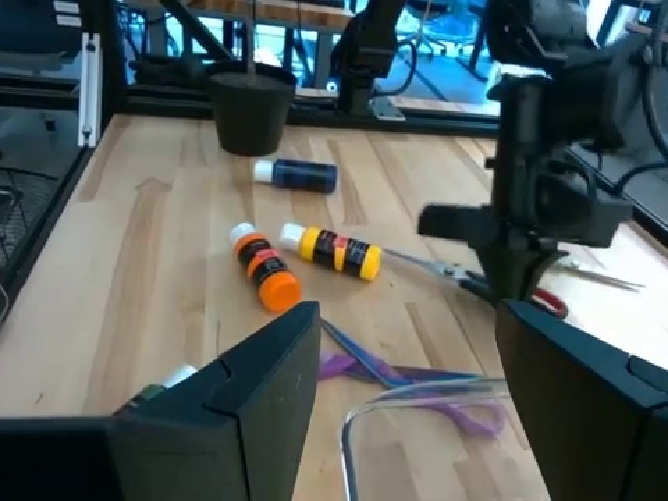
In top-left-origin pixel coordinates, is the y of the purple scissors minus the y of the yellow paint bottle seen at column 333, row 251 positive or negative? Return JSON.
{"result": "positive"}
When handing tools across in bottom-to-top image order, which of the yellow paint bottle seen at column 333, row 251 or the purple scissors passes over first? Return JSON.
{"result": "the purple scissors"}
